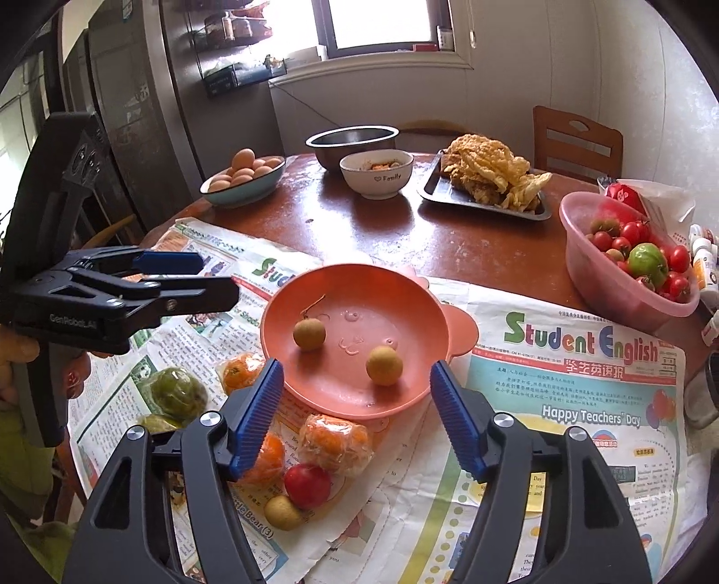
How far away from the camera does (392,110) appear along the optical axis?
996 mm

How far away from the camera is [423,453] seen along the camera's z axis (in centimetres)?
15.5

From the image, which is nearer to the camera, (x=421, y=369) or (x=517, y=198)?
(x=421, y=369)

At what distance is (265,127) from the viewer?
1.025 m

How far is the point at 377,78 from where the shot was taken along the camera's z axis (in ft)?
2.965

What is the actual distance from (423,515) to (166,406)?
19.1 cm

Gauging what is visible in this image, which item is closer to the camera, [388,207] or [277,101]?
[388,207]

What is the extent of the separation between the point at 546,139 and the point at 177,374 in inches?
45.67

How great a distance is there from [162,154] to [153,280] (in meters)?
0.918

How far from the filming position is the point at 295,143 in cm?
117.2

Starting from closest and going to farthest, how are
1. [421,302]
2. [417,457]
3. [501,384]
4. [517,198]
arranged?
[417,457] < [501,384] < [421,302] < [517,198]

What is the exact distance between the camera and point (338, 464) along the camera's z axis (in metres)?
0.129

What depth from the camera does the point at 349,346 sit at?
0.222 metres

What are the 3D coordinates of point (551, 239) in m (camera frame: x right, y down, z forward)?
(0.259, -0.076, 0.295)

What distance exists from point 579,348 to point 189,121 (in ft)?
3.543

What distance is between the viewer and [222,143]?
2.710 ft

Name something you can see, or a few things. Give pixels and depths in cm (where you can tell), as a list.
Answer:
- orange plate (360, 391): 19.1 cm
- pink tub (620, 297)
- red fruit (308, 485): 12.9 cm
- egg bowl (243, 191): 43.7 cm
- round brown table (405, 243): 32.0 cm

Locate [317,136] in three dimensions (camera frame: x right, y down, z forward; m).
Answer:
(-0.085, -0.350, 0.529)
